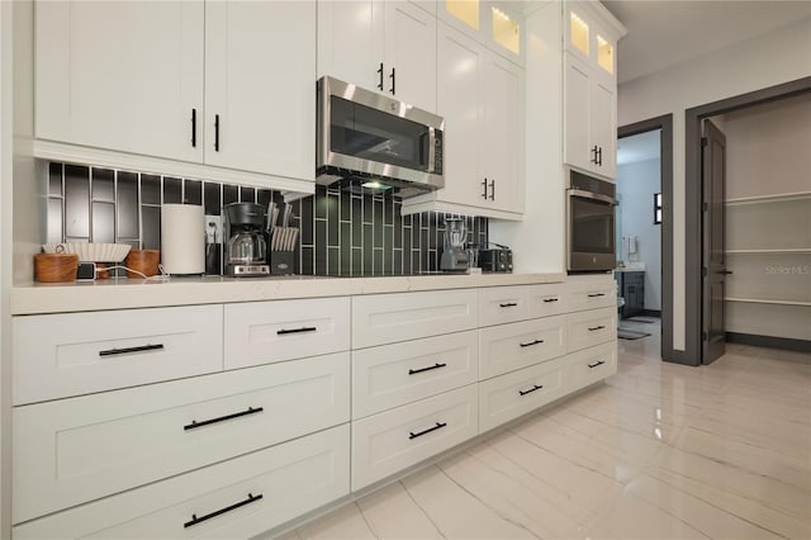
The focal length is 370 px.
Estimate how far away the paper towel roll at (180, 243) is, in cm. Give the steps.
Edge pixels: (182, 203), (182, 275)
Physical size ≈ 29.9 cm
Apparent size = 275 − 203 = 72 px
Depth = focal length × physical size ÷ apparent size = 370 × 29.9 ÷ 72 = 153.7 cm
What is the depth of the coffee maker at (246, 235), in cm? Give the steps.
Edge pixels: (246, 202), (246, 277)
Physical size ≈ 32.2 cm
Apparent size = 277 − 202 = 75 px
Depth = focal length × physical size ÷ apparent size = 370 × 32.2 ÷ 75 = 158.9 cm
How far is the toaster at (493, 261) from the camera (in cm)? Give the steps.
Edge pixels: (478, 260), (512, 260)
Physical size ≈ 24.7 cm
Apparent size = 512 − 478 = 34 px
Depth = focal length × physical size ÷ apparent size = 370 × 24.7 ÷ 34 = 268.8 cm
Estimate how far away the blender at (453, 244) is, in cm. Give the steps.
Edge pixels: (455, 217), (454, 271)
Physical size ≈ 37.6 cm
Apparent size = √((455 − 454)² + (271 − 217)²) = 54 px
Depth = focal length × physical size ÷ apparent size = 370 × 37.6 ÷ 54 = 257.6 cm
